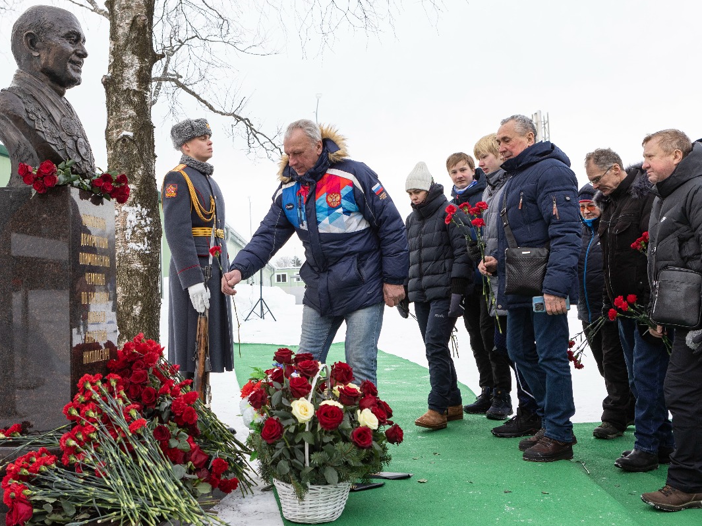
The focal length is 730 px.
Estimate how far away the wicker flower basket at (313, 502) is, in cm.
348.2
